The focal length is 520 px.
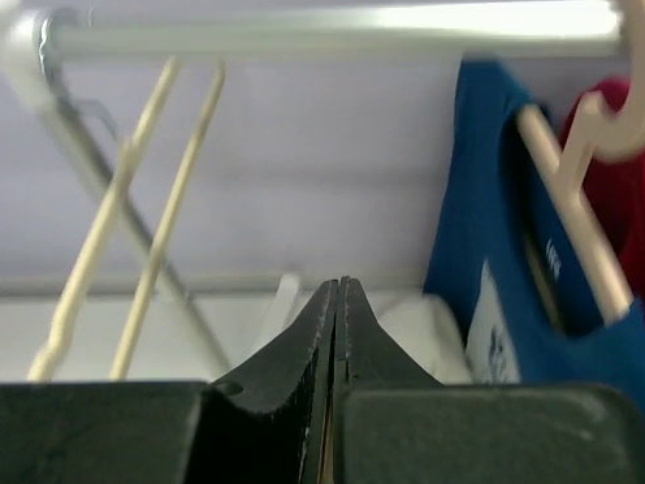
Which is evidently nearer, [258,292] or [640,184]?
[640,184]

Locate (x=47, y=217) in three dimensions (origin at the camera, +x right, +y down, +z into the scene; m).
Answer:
(-0.376, -0.034, 0.728)

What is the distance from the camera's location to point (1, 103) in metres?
0.580

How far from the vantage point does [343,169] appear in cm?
60.5

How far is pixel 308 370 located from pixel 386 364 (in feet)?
0.042

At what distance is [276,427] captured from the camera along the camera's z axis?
0.148 ft

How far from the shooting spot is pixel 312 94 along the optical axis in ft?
1.734

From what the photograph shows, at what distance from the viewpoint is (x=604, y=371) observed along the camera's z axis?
23.7cm

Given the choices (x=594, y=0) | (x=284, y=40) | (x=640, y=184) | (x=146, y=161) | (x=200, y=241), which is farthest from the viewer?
(x=200, y=241)

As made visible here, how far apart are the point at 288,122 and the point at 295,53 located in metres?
0.346

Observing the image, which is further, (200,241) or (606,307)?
(200,241)

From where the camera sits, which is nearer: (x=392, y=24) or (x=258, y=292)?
(x=392, y=24)

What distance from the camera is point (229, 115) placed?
1.843 ft

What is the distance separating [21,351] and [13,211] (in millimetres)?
200

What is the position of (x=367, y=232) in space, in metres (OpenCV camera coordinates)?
(0.061, -0.013, 0.685)

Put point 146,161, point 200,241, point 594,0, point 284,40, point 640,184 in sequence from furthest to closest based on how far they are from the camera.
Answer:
1. point 200,241
2. point 146,161
3. point 640,184
4. point 284,40
5. point 594,0

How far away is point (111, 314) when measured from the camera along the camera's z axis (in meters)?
0.774

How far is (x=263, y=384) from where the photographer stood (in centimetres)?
7.8

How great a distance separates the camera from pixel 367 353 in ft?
0.299

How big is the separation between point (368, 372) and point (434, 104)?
1.569 feet

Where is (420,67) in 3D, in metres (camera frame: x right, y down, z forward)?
(0.095, -0.170, 0.487)

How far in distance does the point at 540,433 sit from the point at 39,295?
910 millimetres

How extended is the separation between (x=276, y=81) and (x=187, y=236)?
29.4 centimetres
